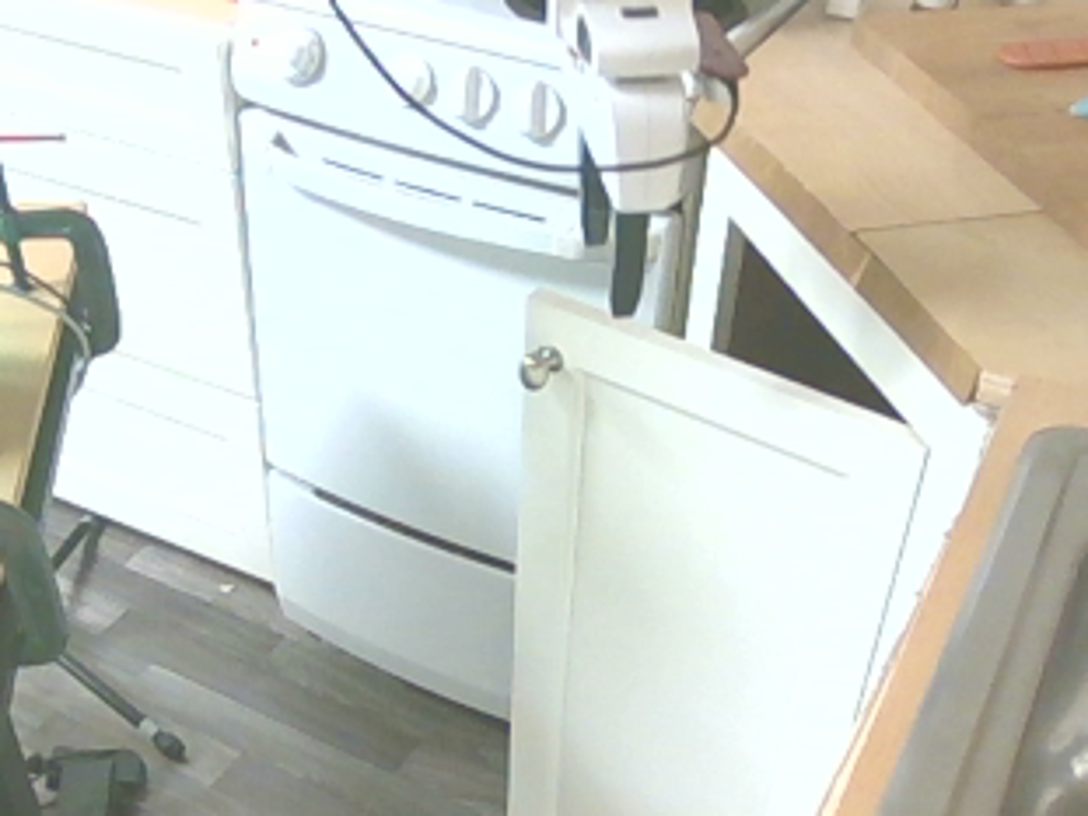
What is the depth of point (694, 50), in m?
0.786
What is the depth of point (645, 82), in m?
0.797
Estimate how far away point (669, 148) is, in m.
0.805
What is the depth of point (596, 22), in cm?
79.3
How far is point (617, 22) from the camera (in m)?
0.793
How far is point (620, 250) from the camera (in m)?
0.890
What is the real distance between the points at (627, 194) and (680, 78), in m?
0.072
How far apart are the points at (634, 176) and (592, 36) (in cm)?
8.3
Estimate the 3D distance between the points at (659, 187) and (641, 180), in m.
0.012
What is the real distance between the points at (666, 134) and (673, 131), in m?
0.005
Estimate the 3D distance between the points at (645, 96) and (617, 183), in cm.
5.3
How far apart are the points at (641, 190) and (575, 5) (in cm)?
11.5
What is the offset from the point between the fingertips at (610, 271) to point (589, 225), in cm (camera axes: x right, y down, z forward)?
-1.4, -3.6, 2.1
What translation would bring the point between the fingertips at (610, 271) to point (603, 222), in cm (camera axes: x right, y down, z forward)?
-0.4, -3.8, 2.0
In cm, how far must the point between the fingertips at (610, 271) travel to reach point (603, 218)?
4.5
